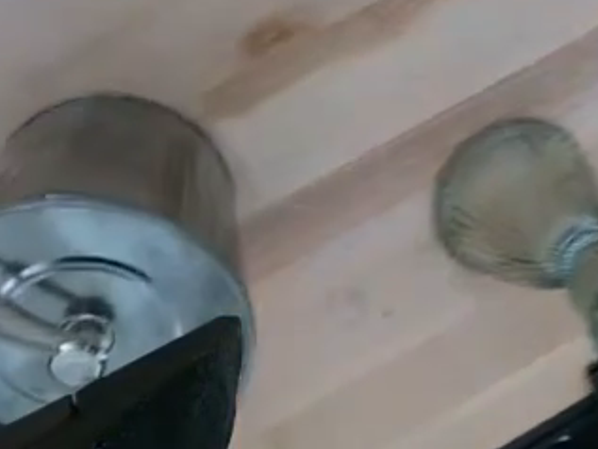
(1) Of the two, point (x=127, y=142) and the squat silvery holder at (x=74, y=285), which is closest to the camera?
Solution: squat silvery holder at (x=74, y=285)
(2) How far from the camera would you say point (x=412, y=48) is? Answer in cm. Round it.
Solution: 21
(3) Estimate the distance between the camera and point (x=434, y=399). Answer in cm. Round it.
Solution: 29
(4) Work out how far point (x=217, y=378) is from the camera's viewpoint. Answer in cm. Round it.
Solution: 10
(5) How far away does point (x=370, y=0) sit from the point where this was shot? Answer in cm. Round it.
Solution: 21
(6) Need depth of point (x=185, y=2) from the camera. Answer in cm. Round it.
Solution: 20
(7) How far from the camera would you say point (x=519, y=21) is? Answer in cm. Round it.
Solution: 22
